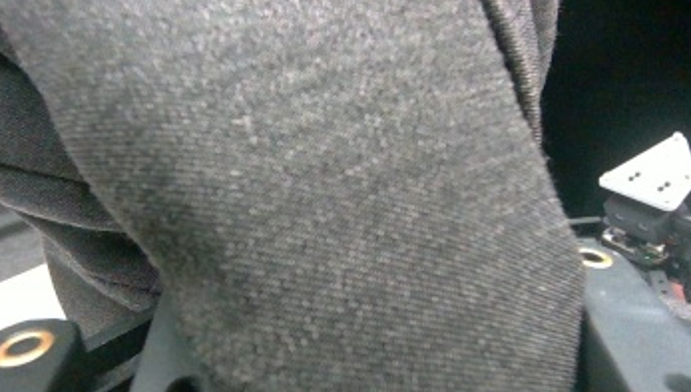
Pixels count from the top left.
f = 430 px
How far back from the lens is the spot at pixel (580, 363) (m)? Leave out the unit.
0.066
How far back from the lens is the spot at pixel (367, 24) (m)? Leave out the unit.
0.061
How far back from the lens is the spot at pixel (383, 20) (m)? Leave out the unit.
0.062
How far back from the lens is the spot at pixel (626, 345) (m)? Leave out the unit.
0.060
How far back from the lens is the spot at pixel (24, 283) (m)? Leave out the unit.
0.438
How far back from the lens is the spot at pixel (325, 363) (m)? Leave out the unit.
0.054
